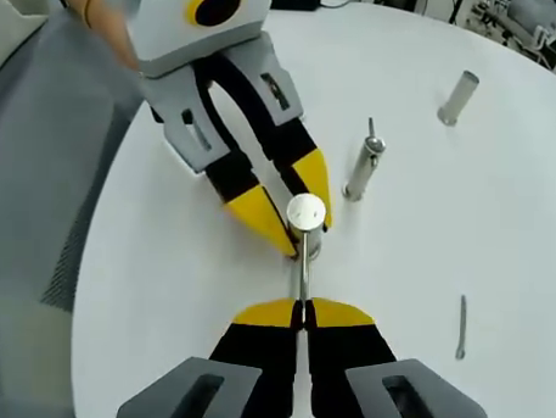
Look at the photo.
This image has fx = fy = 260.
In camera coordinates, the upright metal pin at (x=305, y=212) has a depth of 0.123 metres.
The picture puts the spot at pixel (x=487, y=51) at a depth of 0.306 metres.
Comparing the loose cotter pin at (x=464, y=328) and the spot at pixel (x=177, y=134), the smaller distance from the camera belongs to the spot at pixel (x=177, y=134).
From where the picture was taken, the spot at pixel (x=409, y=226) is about 0.184 metres away.
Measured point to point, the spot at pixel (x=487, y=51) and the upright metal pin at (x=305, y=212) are 0.526 metres apart.
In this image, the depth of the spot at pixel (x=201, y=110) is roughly 0.125 metres.
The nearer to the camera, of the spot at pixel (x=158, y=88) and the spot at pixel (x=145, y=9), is the spot at pixel (x=145, y=9).
